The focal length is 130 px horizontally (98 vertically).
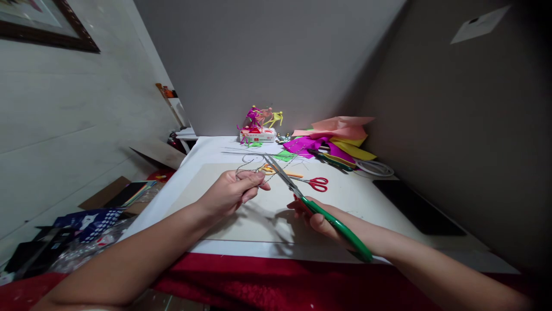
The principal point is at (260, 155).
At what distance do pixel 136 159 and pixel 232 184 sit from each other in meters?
1.571

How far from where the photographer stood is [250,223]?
0.278 metres

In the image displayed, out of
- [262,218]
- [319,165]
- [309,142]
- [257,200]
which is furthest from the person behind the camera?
[309,142]

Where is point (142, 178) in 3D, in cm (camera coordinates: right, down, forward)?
(-115.4, 30.3, 131.6)

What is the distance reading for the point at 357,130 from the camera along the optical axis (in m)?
0.512

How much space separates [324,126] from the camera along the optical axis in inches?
22.23

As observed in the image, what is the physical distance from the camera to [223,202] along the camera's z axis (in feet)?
0.596

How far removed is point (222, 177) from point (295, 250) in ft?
0.706

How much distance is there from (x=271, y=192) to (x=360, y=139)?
45.6 cm

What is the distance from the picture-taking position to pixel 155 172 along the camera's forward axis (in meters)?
1.458

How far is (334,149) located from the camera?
524mm

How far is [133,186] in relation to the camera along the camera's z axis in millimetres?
1142

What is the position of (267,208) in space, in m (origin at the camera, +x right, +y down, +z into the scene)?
(0.018, 0.158, 0.304)

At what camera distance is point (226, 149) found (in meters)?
0.590

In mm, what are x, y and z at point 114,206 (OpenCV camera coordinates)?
(-1059, 487, 975)

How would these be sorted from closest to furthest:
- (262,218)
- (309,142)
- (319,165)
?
(262,218) → (319,165) → (309,142)

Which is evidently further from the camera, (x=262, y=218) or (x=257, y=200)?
(x=257, y=200)

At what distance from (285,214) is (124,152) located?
5.032ft

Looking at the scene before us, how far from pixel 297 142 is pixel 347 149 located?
18.8 centimetres

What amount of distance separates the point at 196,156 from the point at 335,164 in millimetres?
521

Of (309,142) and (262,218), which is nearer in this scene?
(262,218)

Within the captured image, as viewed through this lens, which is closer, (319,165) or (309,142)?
(319,165)

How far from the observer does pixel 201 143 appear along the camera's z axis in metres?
0.664
